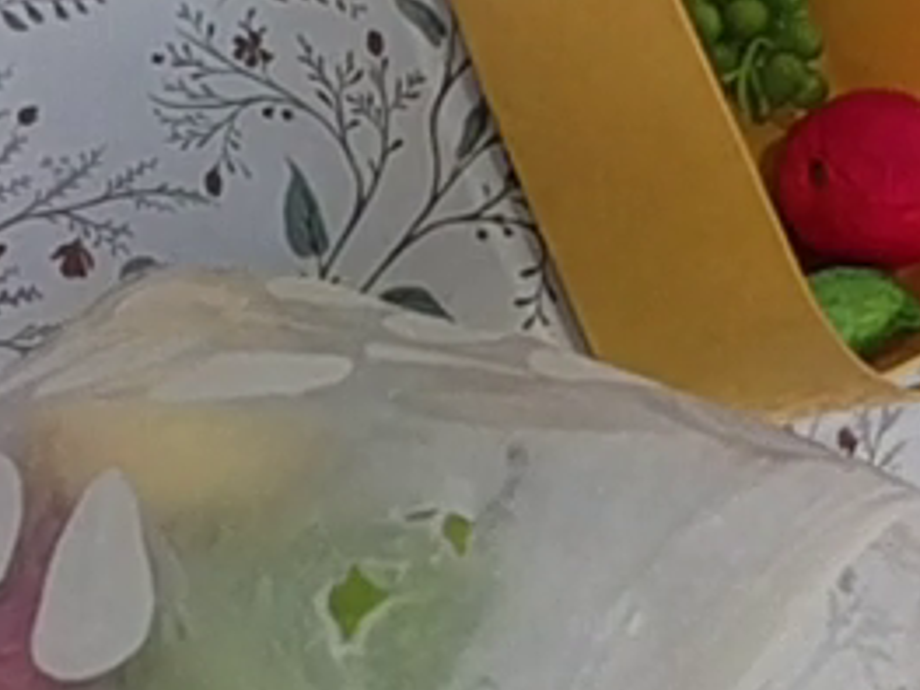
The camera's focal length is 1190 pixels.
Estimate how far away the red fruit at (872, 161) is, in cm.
46.4
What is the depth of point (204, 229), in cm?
35.5
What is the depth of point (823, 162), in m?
0.449
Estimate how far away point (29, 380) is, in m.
0.299
